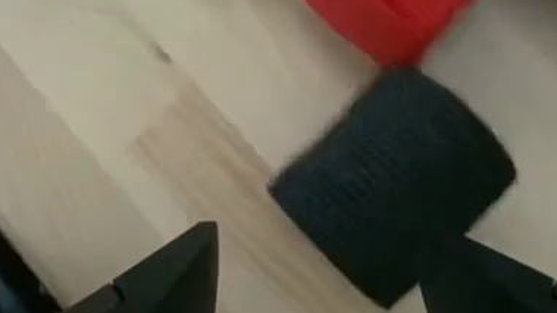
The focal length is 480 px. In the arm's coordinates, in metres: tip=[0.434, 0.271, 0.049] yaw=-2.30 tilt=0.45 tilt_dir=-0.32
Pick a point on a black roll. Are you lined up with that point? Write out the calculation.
Black roll: at (390, 187)
Spot straight below the gripper: (331, 237)
Offset right in the picture ≈ 0.015 m
Offset up in the picture ≈ 0.013 m
Picture right, in the arm's axes = (cos(yaw), sin(yaw)) = (cos(-2.30), sin(-2.30)) = (-0.666, -0.746)
Picture up, in the arm's axes = (-sin(yaw), cos(yaw)) = (0.746, -0.666)
Move = offset right · picture right + offset up · picture up = 0.015 · (-0.666, -0.746) + 0.013 · (0.746, -0.666) = (0.000, -0.020) m
New position = tip + move = (0.434, 0.271) + (0.000, -0.020) = (0.434, 0.251) m
Distance to move = √(0.000² + (-0.020)²) = 0.02000 m
Lined up (within 0.02 m)? 0.02000 ≥ 0.02, so no
